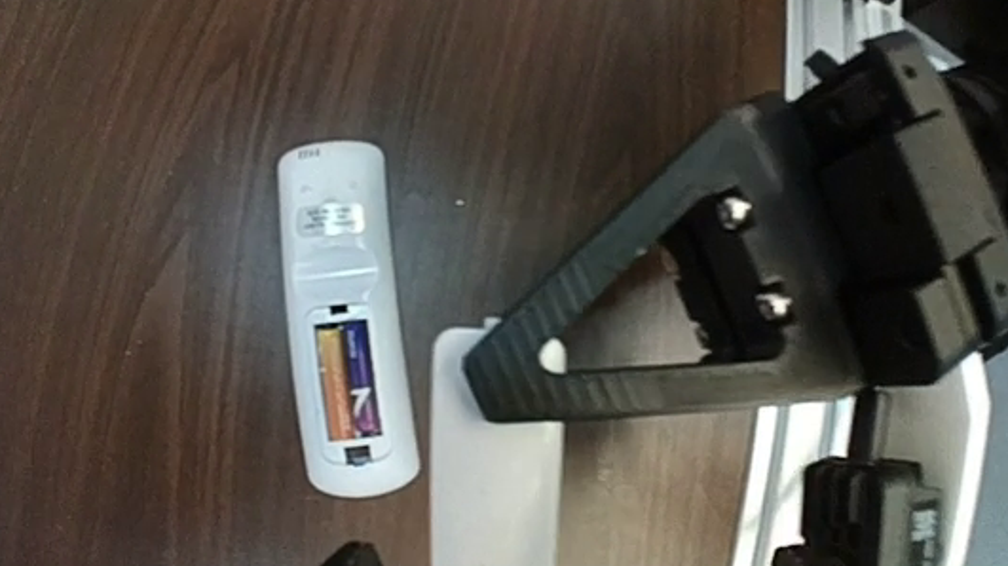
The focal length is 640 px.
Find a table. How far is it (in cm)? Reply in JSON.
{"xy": [230, 2], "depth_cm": 26.0}
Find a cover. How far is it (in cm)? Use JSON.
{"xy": [496, 506], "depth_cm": 12.6}
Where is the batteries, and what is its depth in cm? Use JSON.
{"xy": [352, 382], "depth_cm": 23.0}
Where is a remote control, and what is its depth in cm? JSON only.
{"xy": [335, 259], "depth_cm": 23.5}
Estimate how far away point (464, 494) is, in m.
0.126
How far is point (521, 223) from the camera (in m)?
0.278
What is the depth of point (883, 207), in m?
0.113
